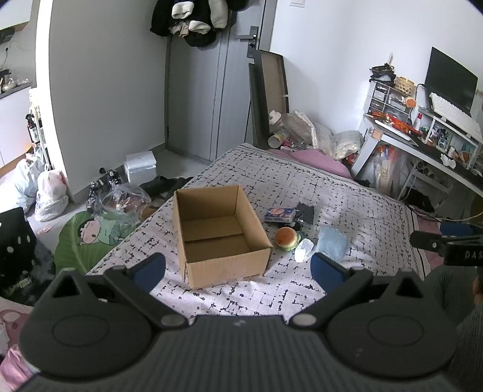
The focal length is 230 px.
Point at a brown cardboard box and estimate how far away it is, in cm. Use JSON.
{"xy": [223, 242], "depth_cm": 50.7}
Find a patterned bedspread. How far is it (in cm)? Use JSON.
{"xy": [378, 225], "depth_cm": 59.6}
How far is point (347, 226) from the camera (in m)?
0.580
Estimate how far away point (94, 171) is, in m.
1.245
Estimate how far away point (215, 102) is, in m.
1.432
